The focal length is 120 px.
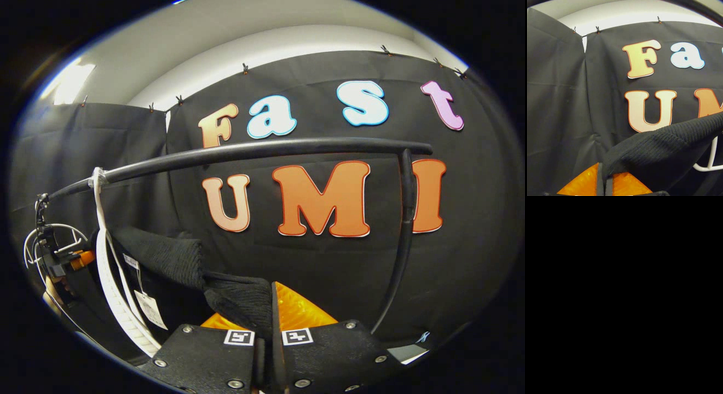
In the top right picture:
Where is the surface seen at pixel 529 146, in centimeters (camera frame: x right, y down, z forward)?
(-42.8, 24.5, 37.2)

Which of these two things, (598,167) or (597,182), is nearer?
(597,182)

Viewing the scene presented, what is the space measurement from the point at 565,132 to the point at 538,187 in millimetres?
427

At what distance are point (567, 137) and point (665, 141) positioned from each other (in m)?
0.672

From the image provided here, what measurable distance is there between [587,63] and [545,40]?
449mm

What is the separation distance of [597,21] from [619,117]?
1.220m

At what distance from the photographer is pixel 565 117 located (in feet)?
2.120

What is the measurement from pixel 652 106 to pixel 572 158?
24.88 inches

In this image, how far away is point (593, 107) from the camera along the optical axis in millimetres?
870

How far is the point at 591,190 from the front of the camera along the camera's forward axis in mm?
66

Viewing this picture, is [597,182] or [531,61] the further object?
[531,61]

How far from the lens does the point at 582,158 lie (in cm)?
68.0

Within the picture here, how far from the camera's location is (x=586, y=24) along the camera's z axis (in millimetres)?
1115

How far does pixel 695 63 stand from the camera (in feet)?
2.203

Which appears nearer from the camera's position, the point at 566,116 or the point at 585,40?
the point at 566,116

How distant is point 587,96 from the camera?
887 mm

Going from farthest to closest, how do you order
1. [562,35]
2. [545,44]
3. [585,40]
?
1. [585,40]
2. [562,35]
3. [545,44]

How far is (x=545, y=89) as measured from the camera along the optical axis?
53.4 cm

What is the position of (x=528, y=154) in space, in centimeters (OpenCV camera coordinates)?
(-42.9, 29.0, 35.0)

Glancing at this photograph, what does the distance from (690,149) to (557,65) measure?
799 millimetres

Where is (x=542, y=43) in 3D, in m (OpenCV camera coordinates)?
(-0.483, -0.411, 0.539)

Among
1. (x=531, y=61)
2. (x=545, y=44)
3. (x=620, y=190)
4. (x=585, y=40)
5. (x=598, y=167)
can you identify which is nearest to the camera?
(x=620, y=190)

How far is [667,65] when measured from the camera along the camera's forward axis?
2.410ft
